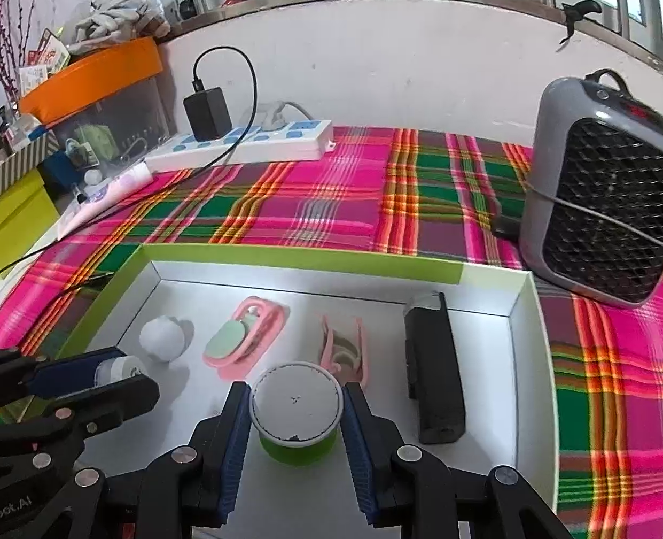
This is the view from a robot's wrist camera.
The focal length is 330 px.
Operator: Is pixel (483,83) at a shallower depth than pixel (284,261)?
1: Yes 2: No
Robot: 2
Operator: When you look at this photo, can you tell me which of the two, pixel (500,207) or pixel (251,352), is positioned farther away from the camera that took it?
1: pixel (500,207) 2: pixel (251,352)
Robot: 1
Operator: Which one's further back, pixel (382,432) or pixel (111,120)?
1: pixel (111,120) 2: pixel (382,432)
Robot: 1
